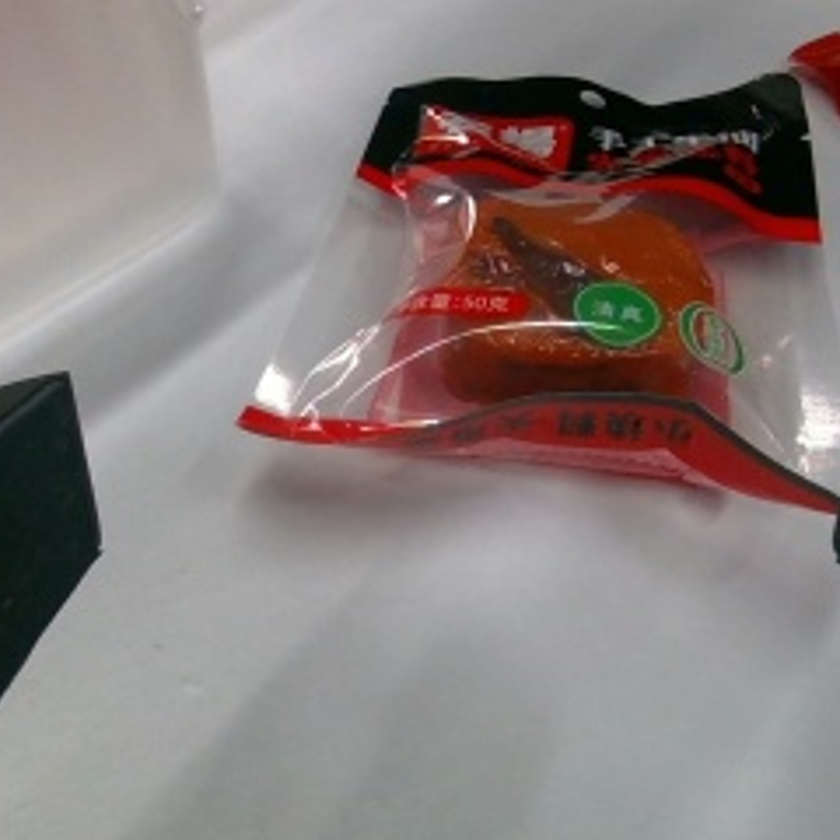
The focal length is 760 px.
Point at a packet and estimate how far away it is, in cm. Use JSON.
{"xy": [565, 309], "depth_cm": 15.1}
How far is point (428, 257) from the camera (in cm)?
17.5
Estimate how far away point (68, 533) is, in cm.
8.0
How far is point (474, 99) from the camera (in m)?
0.223
